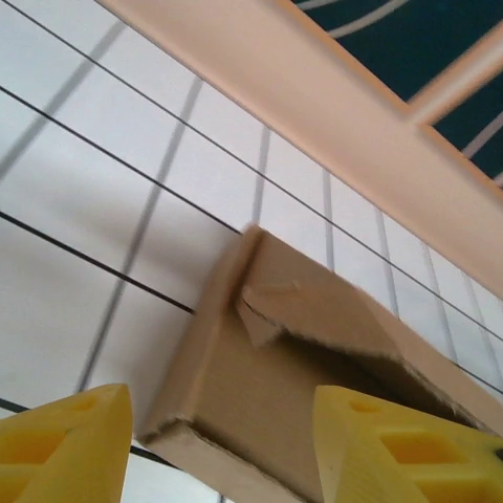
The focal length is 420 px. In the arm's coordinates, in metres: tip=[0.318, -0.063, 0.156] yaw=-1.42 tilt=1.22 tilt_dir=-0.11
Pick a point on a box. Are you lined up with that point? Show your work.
Box: at (228, 400)
Where the gripper would land if lowered straight down: (33, 493)
Gap right in the image ≈ 0.075 m
Gap up in the image ≈ 0.044 m
Image right, in the arm's axes = (cos(yaw), sin(yaw)) = (cos(-1.42), sin(-1.42)) = (0.150, -0.989)
Image up, in the arm's axes = (-sin(yaw), cos(yaw)) = (0.989, 0.150)
Move = gap right × image right + gap up × image up = 0.075 × (0.150, -0.989) + 0.044 × (0.989, 0.150) = (0.055, -0.068) m
New position = tip + move = (0.318, -0.063) + (0.055, -0.068) = (0.373, -0.131) m
Length of the move = √(0.055² + (-0.068)²) = 0.087 m
Lined up (within 0.02 m)? 0.087 ≥ 0.02, so no
